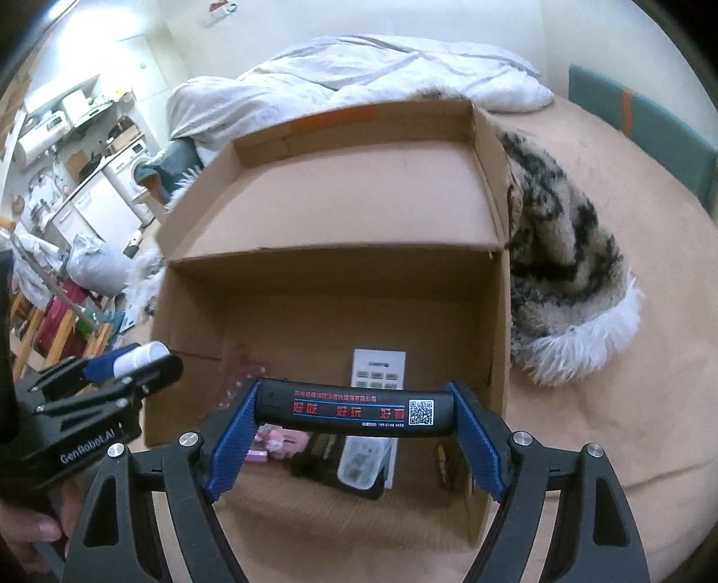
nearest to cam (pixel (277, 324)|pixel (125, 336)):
pixel (277, 324)
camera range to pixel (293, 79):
810 millimeters
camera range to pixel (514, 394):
221 millimeters
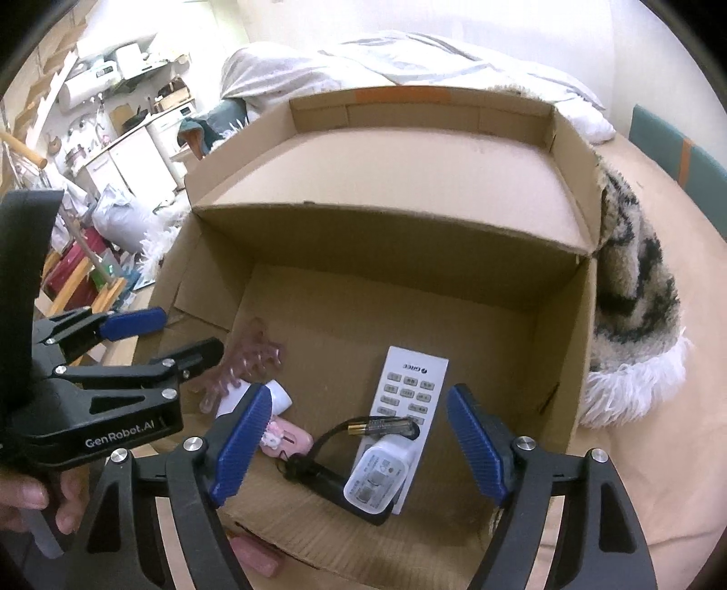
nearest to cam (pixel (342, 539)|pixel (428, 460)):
pixel (342, 539)
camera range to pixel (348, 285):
242 millimeters
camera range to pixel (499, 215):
121 millimeters
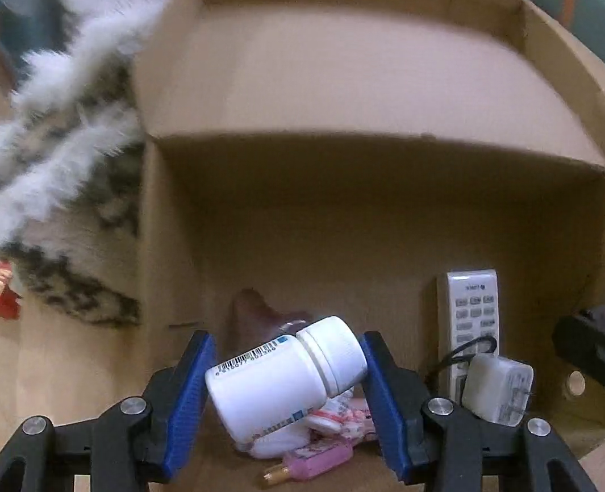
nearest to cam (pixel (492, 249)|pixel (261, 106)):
pixel (261, 106)
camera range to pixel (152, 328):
129 millimeters
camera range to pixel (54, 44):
318 millimeters
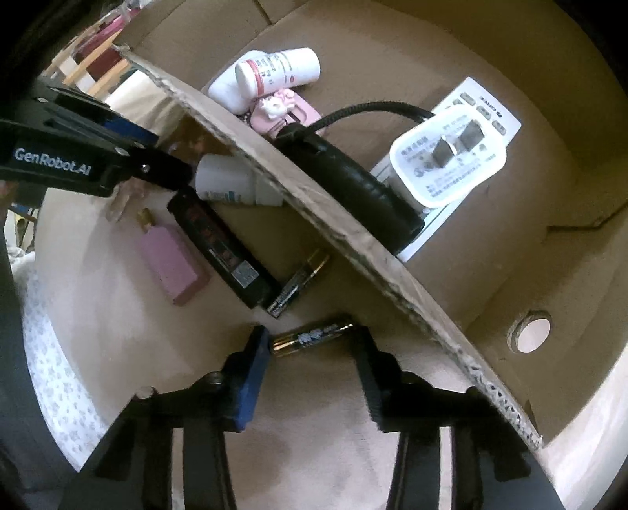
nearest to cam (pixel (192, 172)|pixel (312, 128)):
pixel (312, 128)
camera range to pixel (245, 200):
114 millimeters
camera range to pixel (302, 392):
107 millimeters
